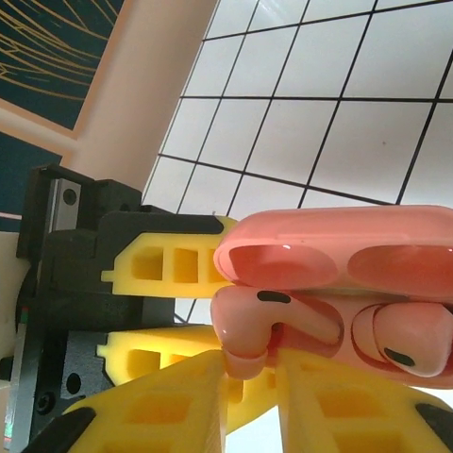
To aim at the tiny pink stemmed plastic earbud at [245, 313], where should the TCP go, across and up or down? Report lengths in inches.
=> left 0.1 inches, then up 0.6 inches
My fingers vs the salmon-pink charging case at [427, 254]: how far apart, left to right? Report lengths in inches.
=> right 1.5 inches
